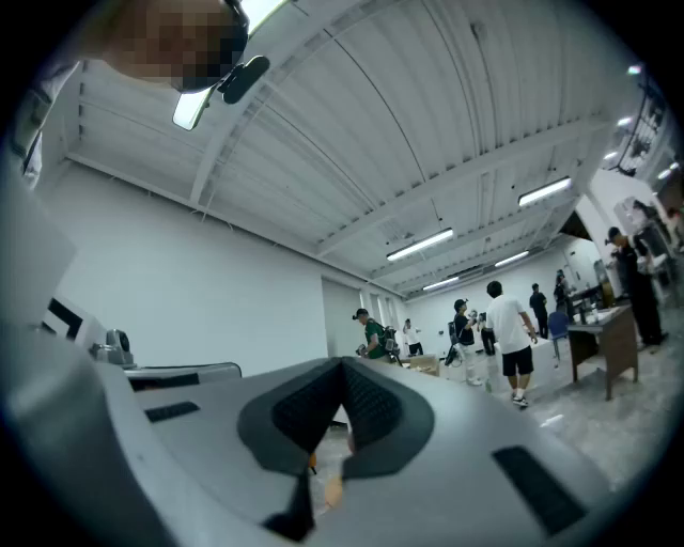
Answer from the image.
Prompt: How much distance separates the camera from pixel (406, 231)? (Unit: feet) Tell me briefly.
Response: Around 8.6 feet.

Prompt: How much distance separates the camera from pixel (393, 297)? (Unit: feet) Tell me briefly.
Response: Around 15.7 feet.

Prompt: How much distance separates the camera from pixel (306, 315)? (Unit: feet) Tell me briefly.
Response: Around 7.5 feet.

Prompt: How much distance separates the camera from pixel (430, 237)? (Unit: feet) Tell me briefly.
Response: Around 7.5 feet.

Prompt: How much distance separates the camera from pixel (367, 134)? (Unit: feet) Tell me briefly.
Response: Around 3.9 feet.

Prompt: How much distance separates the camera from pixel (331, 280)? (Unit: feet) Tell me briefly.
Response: Around 10.7 feet.

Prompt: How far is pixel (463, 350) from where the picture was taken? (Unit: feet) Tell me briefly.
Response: Close to 8.3 feet.

